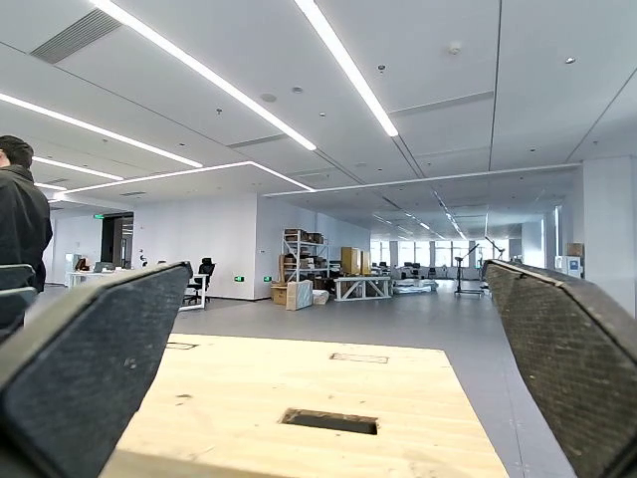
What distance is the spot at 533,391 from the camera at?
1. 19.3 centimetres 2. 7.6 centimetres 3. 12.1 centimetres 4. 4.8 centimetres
2
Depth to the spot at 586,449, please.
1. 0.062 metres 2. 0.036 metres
1
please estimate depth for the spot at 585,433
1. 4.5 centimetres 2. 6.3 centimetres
2
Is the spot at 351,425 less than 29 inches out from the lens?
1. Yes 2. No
1
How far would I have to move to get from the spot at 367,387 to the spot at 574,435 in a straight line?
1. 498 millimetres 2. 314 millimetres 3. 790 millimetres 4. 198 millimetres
1
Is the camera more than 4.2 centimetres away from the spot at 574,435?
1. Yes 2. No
1
